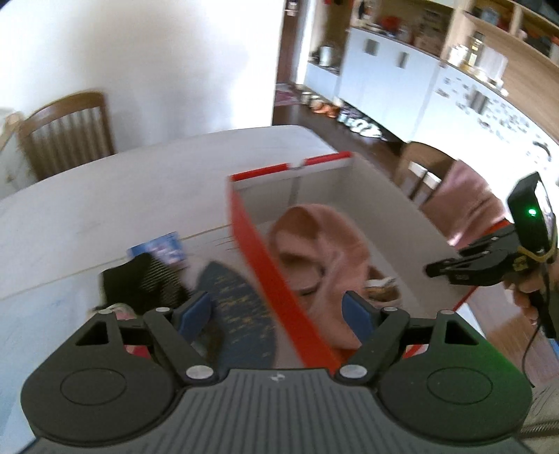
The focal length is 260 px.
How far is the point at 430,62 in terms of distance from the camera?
4.458ft

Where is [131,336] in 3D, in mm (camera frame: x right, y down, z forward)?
(-55, 39, 81)

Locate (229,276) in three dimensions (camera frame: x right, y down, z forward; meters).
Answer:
(-0.065, 0.059, 0.346)

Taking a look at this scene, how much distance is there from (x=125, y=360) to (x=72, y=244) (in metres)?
0.412

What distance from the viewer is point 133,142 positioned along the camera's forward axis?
1.071 m

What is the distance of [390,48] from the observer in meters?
1.589

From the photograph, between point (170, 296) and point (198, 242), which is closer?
point (170, 296)

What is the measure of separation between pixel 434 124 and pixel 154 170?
6.306 ft

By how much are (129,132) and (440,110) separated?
1.985 metres

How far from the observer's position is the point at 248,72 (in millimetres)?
1113

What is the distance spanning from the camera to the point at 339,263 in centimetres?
29.7

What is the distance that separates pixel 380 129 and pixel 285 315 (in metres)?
2.331

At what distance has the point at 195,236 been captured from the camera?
1.258 feet

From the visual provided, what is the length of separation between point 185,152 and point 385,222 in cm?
42.3

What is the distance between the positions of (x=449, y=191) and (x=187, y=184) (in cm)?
66.4

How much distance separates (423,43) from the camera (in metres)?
1.450

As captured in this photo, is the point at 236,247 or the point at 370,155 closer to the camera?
the point at 236,247

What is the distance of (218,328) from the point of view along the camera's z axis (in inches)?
11.61

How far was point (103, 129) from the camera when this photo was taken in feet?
2.812

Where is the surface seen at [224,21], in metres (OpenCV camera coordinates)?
(-0.232, -0.928, 0.848)

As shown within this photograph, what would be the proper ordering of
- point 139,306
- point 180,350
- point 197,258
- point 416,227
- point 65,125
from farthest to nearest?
point 65,125, point 197,258, point 416,227, point 139,306, point 180,350

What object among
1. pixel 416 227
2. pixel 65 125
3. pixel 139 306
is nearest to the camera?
pixel 139 306

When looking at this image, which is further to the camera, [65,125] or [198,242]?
[65,125]
